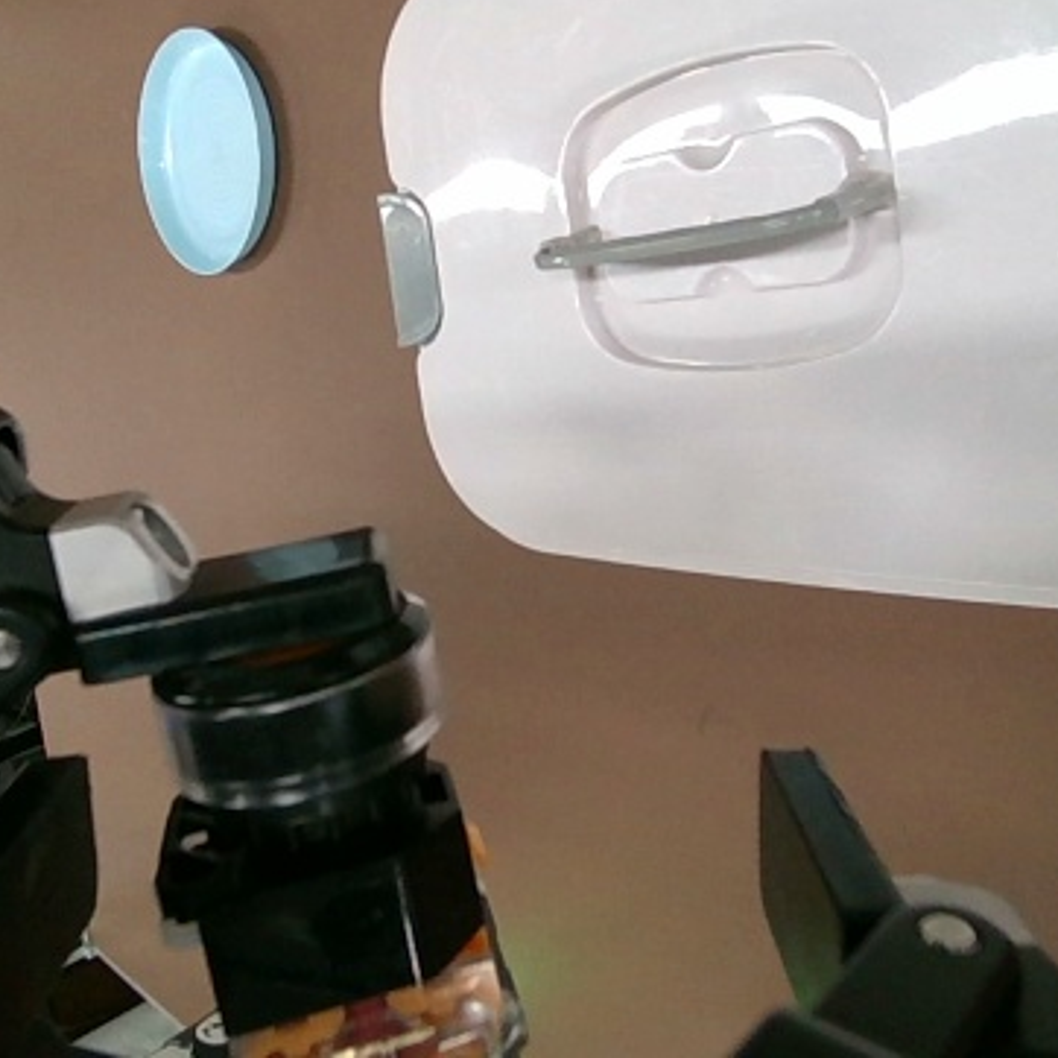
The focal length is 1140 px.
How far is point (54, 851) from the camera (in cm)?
13.6
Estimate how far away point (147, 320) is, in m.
1.012
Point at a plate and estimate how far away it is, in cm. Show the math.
Location: (206, 121)
Edge pixels: (207, 30), (207, 273)
Span in the image = 273 − 30 = 243 px
Actual span ≈ 18.5 cm
Depth = focal length × actual span ÷ span in the image = 1140 × 18.5 ÷ 243 = 86.8 cm
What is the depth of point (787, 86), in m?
0.341
